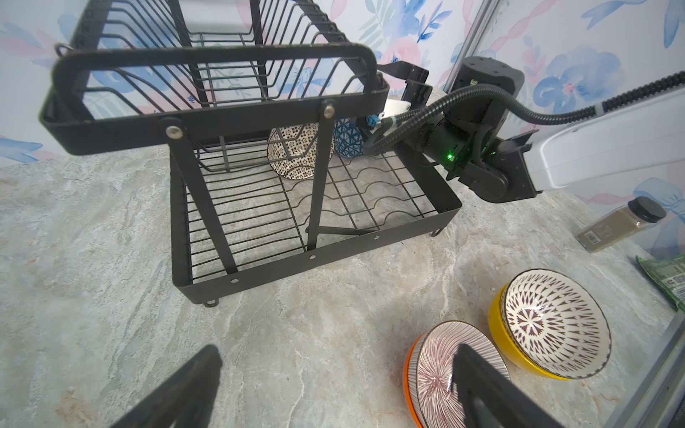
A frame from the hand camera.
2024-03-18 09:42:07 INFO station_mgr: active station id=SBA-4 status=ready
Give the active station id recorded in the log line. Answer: SBA-4
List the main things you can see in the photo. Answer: A black wire rack holding patterned dishes, a robot arm with a gripper, two patterned bowls, a bottle with a dark lid and a green packet are in view.
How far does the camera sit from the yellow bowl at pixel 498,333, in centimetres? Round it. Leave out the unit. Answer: 30
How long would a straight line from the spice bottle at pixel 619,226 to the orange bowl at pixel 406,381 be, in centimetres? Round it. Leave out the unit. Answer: 47
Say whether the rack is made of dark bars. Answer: Yes, it is.
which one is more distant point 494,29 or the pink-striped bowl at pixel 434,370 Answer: point 494,29
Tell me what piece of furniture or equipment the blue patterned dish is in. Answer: The black wire dish rack.
